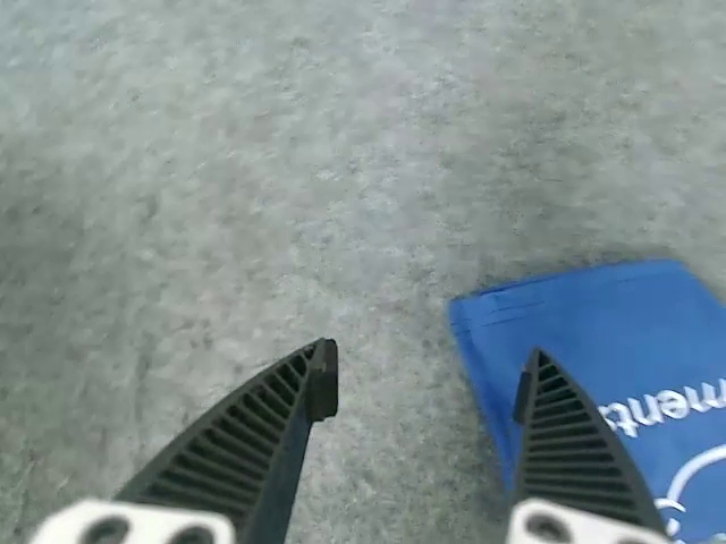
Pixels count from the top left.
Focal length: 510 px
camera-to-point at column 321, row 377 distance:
12 cm
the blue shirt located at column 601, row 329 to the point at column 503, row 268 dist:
6 cm
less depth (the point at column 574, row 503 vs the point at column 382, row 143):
the point at column 574, row 503
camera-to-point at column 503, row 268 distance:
31 cm
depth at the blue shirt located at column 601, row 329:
28 cm
